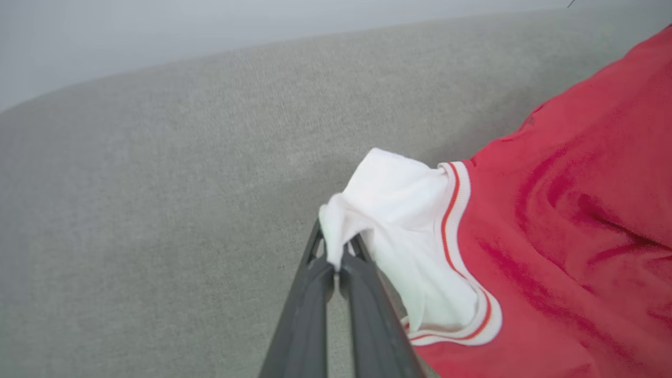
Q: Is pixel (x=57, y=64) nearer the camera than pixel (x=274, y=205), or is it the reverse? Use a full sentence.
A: In this photo, of pixel (x=57, y=64) and pixel (x=274, y=205), the one closer to the camera is pixel (x=274, y=205).
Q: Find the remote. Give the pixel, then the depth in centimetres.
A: No remote in view, so I can't say.
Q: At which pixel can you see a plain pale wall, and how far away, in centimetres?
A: (x=208, y=29), 34.9 cm
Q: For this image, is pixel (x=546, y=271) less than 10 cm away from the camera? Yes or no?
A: No.
